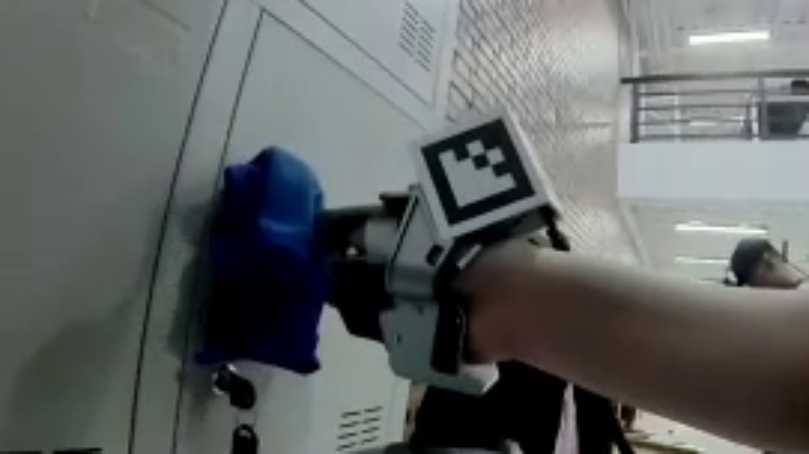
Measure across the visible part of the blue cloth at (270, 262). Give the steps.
Real size ≈ 14.5 cm
Opposite edges: (259, 363), (283, 149)
Size in the image = sqrt((283 - 259)^2 + (363 - 149)^2) = 215 px
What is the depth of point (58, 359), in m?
0.21
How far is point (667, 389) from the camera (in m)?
0.22
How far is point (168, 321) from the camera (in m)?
0.27
